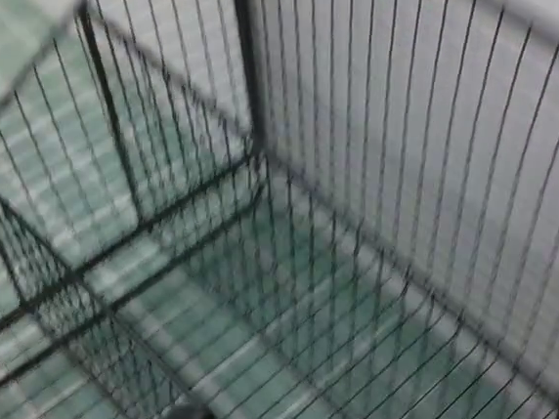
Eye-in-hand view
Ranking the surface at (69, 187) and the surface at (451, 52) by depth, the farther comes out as the surface at (69, 187).
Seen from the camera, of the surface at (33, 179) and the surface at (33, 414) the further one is the surface at (33, 179).
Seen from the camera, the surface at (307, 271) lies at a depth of 56.3 cm.
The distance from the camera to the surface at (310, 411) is 50.1 cm.
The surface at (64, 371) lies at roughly 51.9 cm from the camera.
